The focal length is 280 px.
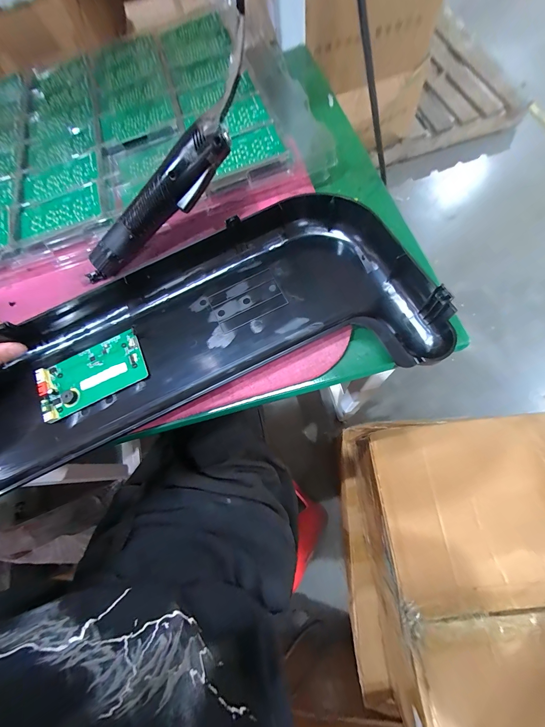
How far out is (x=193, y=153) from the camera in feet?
0.890

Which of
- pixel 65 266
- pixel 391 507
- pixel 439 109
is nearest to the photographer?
pixel 65 266

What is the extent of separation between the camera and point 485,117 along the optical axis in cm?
122.7

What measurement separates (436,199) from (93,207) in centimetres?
139.5

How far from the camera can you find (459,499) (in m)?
0.450

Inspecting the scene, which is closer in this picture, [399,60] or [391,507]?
[391,507]

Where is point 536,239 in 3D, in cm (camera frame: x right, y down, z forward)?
(107.7, -50.8, 115.5)

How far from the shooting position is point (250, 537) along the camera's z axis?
378 mm

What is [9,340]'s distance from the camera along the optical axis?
0.283 m

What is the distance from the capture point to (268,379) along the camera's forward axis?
0.898 ft

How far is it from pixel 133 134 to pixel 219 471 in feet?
1.632

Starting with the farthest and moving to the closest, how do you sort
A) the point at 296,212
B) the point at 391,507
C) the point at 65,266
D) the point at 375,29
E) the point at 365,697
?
the point at 375,29 > the point at 365,697 > the point at 391,507 > the point at 65,266 > the point at 296,212

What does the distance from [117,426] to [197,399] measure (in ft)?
0.264

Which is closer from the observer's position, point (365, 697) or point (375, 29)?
point (365, 697)

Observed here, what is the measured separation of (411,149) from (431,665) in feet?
5.495

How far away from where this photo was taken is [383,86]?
3.251ft

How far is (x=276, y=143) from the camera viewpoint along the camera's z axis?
341 mm

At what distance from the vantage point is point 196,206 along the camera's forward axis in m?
0.341

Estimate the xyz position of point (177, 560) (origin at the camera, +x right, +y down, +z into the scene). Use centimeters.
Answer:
(-11.9, 24.6, 35.4)

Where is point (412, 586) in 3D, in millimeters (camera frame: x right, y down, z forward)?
(201, 319, 405)

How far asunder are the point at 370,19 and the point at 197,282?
3.687ft

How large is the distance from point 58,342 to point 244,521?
31.7 cm

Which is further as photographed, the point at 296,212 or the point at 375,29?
the point at 375,29
